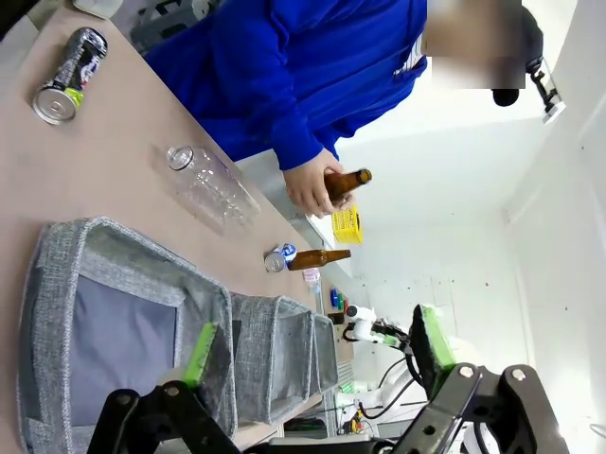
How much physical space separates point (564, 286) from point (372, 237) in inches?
84.97

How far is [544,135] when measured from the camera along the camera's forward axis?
2082 mm

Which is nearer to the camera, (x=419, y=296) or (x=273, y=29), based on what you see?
(x=273, y=29)

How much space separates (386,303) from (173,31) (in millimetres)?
3194

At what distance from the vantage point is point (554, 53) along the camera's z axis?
1508 mm

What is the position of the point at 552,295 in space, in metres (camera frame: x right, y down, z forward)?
(2.177, 0.556, 2.426)

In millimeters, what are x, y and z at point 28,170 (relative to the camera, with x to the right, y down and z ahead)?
(-267, -60, 253)

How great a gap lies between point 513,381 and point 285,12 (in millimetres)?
557

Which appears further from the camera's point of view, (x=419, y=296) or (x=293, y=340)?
(x=419, y=296)

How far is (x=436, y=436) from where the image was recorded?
0.241 ft

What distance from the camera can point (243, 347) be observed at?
0.51 meters

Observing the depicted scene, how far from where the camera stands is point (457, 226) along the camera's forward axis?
355.4cm

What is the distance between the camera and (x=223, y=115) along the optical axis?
64.0 cm

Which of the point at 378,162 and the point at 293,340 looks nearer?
the point at 293,340

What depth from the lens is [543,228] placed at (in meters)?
2.43

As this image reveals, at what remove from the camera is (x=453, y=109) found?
2029mm

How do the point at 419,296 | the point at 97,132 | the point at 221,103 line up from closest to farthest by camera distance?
the point at 97,132 < the point at 221,103 < the point at 419,296

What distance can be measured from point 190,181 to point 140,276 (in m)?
0.18

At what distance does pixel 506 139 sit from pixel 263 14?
2375mm

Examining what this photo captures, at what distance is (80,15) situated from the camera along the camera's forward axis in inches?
12.29

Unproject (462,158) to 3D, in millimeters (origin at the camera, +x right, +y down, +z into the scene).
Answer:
(1263, -589, 2504)

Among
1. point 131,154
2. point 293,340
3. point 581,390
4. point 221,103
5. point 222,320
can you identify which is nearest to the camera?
point 131,154

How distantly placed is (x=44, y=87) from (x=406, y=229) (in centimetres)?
376.8
